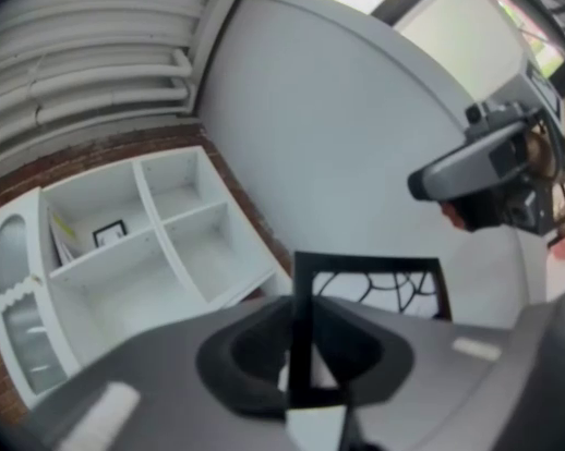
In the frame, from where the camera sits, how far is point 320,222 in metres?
0.810

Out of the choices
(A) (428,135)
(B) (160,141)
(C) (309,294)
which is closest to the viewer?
(C) (309,294)

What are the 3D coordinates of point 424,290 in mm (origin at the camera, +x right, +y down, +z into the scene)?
(133, 65, 119)

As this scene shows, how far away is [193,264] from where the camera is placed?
2.264ft

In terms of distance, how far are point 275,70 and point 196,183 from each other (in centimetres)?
70.9

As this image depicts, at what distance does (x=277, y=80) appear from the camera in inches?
25.28

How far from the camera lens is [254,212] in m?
1.079

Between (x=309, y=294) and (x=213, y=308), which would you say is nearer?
(x=309, y=294)

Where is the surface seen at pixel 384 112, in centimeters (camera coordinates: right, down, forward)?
(35.2, -39.6, 43.6)

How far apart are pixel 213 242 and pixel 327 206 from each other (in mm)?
576

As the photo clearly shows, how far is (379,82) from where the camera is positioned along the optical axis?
399 millimetres

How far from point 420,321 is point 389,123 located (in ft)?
2.095

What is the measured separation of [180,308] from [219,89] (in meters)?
1.336

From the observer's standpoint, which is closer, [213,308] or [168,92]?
[213,308]

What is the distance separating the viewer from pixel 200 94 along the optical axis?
3.605 ft

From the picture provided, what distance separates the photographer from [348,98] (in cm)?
49.3

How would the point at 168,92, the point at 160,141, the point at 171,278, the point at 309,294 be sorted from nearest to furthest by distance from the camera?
1. the point at 309,294
2. the point at 171,278
3. the point at 168,92
4. the point at 160,141

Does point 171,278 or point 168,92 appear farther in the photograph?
point 168,92

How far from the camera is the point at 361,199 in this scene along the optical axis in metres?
0.624

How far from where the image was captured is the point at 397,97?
385mm

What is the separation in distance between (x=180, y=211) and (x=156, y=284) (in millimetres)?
360

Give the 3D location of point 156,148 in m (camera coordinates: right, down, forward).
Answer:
(-0.860, -0.498, 0.909)

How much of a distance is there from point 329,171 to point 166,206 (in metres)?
0.798
